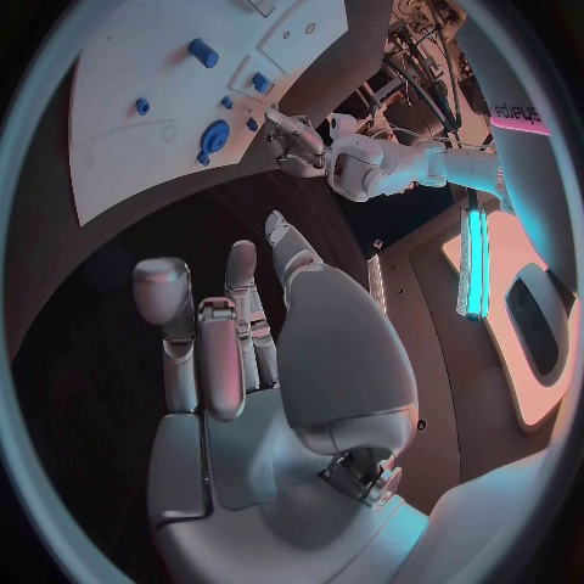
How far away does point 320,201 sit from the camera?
2078 mm

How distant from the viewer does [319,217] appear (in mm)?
1879

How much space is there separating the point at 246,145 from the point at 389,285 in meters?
2.321

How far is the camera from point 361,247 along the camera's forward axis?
2799 mm

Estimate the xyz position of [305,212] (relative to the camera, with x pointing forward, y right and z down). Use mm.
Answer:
(1667, 197, -676)

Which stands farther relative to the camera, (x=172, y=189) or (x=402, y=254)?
(x=402, y=254)

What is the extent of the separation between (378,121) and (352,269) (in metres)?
1.501

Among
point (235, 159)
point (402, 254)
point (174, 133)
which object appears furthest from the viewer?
point (402, 254)

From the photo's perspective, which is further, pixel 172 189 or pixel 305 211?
pixel 305 211

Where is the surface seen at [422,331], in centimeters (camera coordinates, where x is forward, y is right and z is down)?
(132.5, 138.1, 32.7)

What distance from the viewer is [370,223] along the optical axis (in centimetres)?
256.6

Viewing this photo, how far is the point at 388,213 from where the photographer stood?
236.5cm

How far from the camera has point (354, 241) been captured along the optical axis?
8.810 feet

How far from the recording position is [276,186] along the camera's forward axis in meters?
1.394

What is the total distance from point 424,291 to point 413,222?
1.281 metres

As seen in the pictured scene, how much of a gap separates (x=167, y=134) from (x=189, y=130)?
40 millimetres

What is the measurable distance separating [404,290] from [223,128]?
226.1 centimetres

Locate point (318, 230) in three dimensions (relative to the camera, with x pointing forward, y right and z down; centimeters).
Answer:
(174.8, 33.8, -53.9)

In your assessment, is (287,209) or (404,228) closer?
(287,209)

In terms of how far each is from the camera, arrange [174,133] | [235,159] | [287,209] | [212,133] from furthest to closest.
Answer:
[287,209] → [235,159] → [212,133] → [174,133]

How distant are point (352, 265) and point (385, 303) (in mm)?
617

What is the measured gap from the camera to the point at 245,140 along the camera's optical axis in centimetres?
32.9

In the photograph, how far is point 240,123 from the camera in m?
0.264
